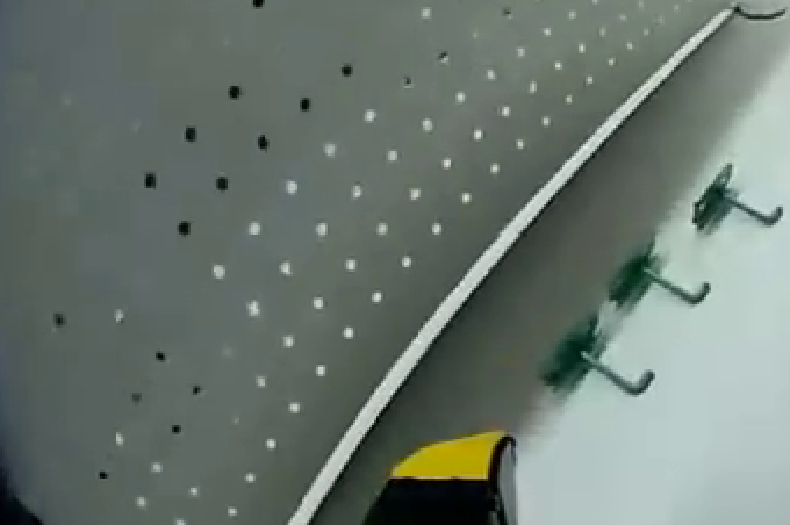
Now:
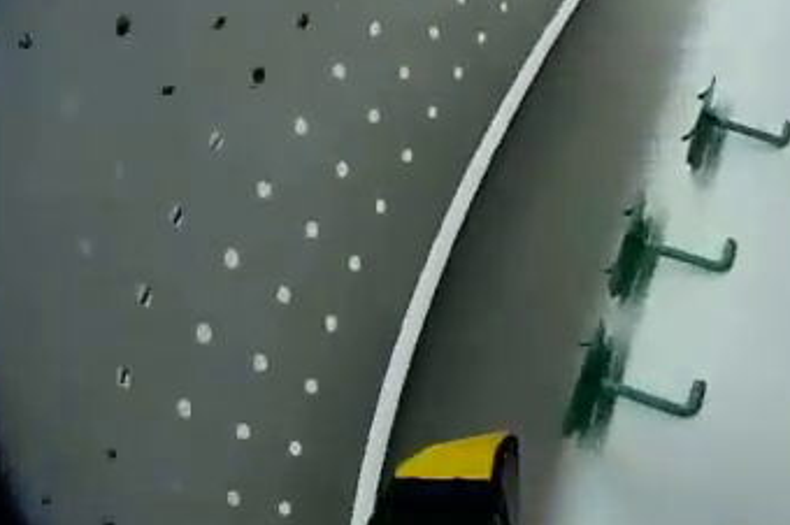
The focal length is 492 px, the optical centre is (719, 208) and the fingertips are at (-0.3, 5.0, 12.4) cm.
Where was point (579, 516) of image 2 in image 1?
[539, 444]
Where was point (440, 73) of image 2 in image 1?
[504, 143]
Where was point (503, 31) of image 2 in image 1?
[568, 116]
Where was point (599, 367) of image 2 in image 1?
[584, 343]
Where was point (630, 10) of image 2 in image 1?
[687, 108]
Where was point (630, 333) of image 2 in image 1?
[616, 329]
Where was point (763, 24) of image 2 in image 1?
out of view
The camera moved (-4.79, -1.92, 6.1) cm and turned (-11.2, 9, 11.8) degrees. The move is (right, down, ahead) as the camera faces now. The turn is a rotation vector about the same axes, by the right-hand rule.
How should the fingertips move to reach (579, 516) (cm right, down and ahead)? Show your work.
In image 1: (539, 444)
Lens distortion: too large to triangulate
Estimated depth: about 14.5 cm
Right of the camera: about -5.0 cm
Down from the camera: about 10.9 cm
From the fingertips = (right, down, depth) - fingertips = (-5.0, 10.9, 14.5) - (-0.3, 5.0, 12.4) = (-4.7, 5.9, 2.1) cm
If I closed now, would that point be between the fingertips? no
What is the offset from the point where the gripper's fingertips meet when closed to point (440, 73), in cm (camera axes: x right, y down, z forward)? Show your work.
In image 1: (504, 143)
Lens distortion: too large to triangulate
Estimated depth: about 19.2 cm
Right of the camera: about -12.7 cm
Down from the camera: about -6.2 cm
From the fingertips = (right, down, depth) - fingertips = (-12.7, -6.2, 19.2) - (-0.3, 5.0, 12.4) = (-12.4, -11.2, 6.8) cm
If I closed now, would that point be between the fingertips? no
